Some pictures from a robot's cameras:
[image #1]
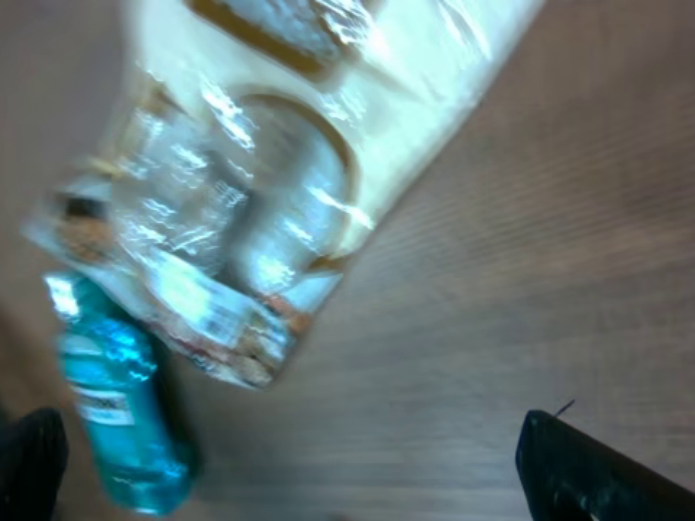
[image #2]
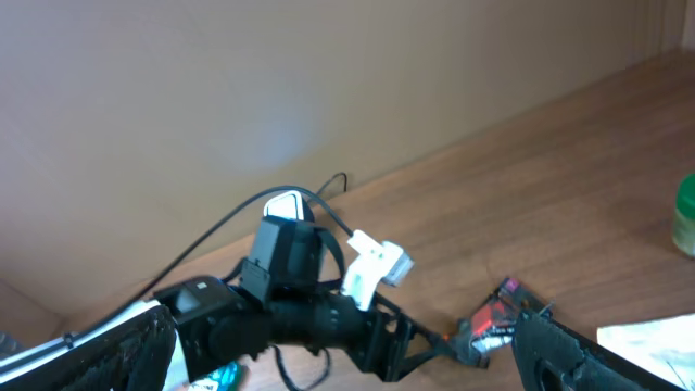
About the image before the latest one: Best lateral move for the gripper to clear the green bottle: right.
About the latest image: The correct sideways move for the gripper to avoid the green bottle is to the left.
